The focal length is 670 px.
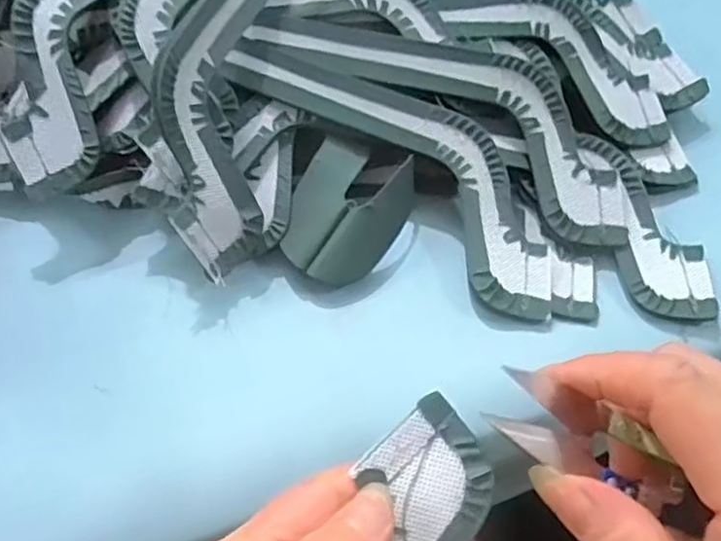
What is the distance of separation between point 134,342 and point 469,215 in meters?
0.17

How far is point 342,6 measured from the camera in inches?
13.37

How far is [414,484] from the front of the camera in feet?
0.67

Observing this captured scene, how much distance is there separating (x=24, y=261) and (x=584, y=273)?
0.27 m

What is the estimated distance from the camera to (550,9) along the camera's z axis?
1.141 feet

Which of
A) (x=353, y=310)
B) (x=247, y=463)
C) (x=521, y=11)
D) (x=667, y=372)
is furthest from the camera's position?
(x=521, y=11)

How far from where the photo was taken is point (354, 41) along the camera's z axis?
337mm

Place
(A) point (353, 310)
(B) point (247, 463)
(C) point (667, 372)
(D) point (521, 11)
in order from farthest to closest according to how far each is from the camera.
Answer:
(D) point (521, 11), (A) point (353, 310), (B) point (247, 463), (C) point (667, 372)

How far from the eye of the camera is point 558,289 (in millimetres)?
317

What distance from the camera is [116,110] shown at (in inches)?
12.71

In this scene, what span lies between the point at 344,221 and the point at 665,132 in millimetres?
178

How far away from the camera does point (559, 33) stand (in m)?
0.35

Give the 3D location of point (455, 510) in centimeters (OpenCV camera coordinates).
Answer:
(2.9, 7.3, 20.2)

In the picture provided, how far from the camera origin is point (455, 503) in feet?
0.66

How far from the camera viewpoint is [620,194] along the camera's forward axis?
32.7 centimetres

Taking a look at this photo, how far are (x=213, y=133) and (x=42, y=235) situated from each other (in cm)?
10.4

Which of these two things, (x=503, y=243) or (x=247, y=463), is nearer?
(x=247, y=463)

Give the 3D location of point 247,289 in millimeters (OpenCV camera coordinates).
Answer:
(-54, 9, 317)

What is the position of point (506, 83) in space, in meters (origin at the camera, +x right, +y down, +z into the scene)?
(0.072, -0.093, 0.331)

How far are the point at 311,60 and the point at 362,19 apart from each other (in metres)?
0.04

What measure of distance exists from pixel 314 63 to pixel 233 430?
18.2 cm

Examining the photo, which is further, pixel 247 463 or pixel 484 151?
pixel 484 151

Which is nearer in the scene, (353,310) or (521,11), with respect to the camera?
(353,310)
